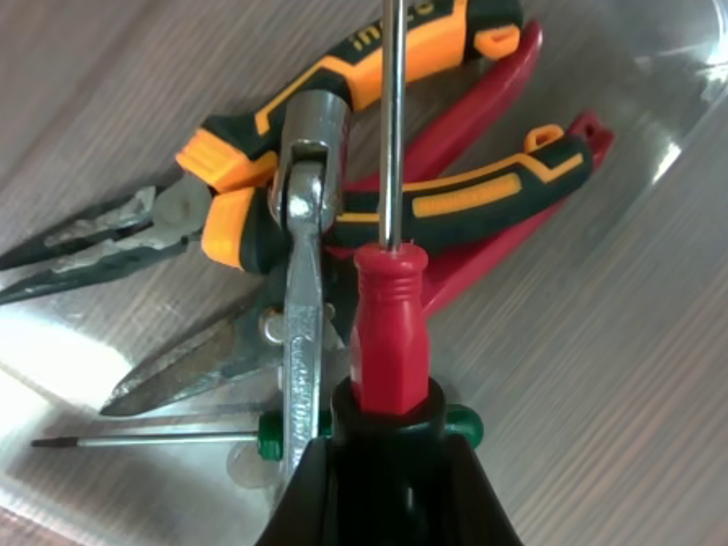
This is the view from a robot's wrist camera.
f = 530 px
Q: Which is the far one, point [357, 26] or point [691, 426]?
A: Point [691, 426]
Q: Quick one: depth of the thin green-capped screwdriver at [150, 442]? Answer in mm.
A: 172 mm
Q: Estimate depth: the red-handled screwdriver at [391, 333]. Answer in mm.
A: 77 mm
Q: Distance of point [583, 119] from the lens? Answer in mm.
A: 158 mm
